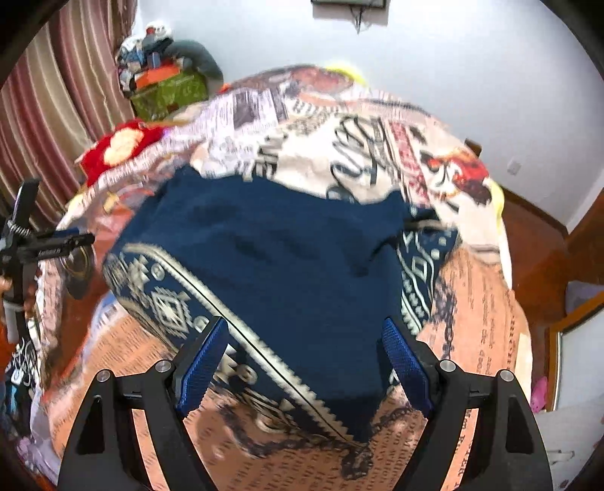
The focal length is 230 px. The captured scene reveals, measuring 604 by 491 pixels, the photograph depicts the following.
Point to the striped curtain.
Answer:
[76,76]

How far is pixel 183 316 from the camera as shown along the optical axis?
0.511 ft

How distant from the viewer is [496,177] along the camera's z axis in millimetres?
1147

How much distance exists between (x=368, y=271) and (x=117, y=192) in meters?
0.469

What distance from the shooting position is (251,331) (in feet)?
0.483

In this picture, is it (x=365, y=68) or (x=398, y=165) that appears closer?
(x=398, y=165)

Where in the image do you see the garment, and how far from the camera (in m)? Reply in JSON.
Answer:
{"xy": [287, 264], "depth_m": 0.189}

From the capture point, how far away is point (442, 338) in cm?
17.2

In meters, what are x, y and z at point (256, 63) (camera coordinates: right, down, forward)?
(-0.326, -1.291, 1.146)

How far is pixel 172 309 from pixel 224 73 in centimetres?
181.9

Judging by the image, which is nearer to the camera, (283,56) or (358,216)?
(358,216)

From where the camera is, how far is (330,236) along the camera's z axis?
0.205m

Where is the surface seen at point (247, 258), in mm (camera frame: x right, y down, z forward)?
(-48, 3, 190)

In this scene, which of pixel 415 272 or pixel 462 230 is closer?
pixel 415 272

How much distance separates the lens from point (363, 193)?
11.76 inches

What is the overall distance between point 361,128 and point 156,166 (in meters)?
0.430

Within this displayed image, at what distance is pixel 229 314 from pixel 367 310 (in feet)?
0.321

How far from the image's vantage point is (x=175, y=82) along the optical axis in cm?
105.4

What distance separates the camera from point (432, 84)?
91.0 centimetres
